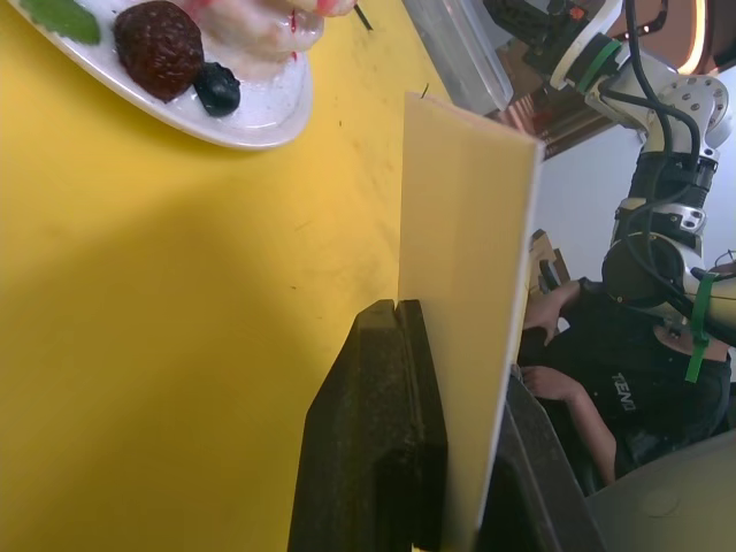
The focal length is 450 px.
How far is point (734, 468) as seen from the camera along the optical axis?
20.0 centimetres

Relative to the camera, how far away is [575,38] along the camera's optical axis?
38.6 centimetres

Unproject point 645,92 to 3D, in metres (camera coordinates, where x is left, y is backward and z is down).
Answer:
(-0.220, -0.354, -0.142)

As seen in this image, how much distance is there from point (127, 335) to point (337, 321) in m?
0.072

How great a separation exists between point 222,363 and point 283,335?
0.078 feet

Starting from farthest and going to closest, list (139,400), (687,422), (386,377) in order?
(687,422), (139,400), (386,377)

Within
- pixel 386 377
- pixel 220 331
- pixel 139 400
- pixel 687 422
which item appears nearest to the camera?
pixel 386 377

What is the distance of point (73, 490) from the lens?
0.074 metres

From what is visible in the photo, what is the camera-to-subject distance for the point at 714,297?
1.029 ft

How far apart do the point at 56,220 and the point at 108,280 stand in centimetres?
1.5

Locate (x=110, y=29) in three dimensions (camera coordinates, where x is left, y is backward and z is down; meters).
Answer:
(0.059, -0.103, -0.056)

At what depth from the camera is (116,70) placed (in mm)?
101

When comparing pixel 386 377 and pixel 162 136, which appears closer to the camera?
pixel 386 377

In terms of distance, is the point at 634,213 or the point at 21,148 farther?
the point at 634,213

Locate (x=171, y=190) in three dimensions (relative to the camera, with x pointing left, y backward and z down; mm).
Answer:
(50, -114, -21)

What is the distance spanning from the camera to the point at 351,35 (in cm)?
27.2

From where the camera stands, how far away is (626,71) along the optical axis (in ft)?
1.196

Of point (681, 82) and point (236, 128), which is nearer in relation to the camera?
point (236, 128)

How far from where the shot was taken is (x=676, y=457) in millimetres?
227

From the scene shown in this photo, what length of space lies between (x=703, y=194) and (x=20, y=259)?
1.387ft

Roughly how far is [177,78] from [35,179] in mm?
40

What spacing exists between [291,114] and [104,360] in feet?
0.338

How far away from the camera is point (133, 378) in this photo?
0.088 meters
